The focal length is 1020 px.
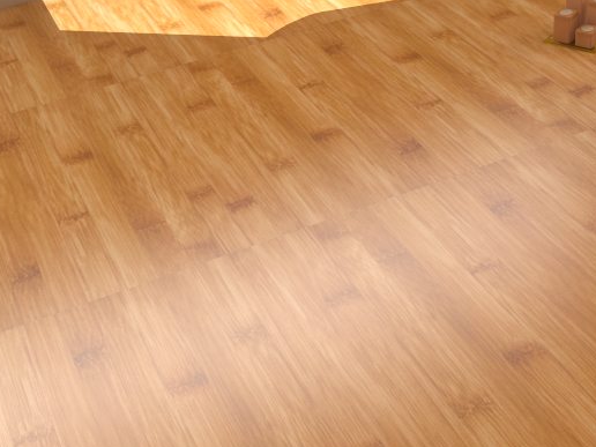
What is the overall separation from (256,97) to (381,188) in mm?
523

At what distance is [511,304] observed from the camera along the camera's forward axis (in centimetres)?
176

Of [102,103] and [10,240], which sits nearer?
[10,240]

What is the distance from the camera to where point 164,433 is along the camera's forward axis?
5.34 feet

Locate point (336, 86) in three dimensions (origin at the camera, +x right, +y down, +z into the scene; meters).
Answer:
(0.09, -0.33, 2.49)

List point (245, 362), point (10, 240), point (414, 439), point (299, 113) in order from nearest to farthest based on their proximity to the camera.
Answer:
point (414, 439), point (245, 362), point (10, 240), point (299, 113)

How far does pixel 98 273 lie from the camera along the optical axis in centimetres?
200

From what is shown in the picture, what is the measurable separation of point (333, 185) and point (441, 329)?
51cm

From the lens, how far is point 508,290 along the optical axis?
5.88 ft

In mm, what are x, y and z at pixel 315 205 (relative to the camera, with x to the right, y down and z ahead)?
(37, -37, 2091)

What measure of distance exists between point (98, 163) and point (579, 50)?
117 cm

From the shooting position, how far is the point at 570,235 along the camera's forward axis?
1899 millimetres

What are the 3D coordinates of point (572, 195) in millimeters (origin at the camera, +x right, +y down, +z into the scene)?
(543, -56, 2001)

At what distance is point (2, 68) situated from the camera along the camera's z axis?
2798 millimetres

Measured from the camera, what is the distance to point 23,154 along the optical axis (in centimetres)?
241

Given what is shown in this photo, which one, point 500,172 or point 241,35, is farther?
point 241,35

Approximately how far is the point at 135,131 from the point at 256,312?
2.51 ft

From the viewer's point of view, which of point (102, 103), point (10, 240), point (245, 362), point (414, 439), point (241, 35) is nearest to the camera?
point (414, 439)

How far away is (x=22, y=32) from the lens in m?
2.97

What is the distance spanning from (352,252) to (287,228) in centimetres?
16

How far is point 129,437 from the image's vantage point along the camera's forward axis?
163cm

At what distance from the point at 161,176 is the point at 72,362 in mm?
582
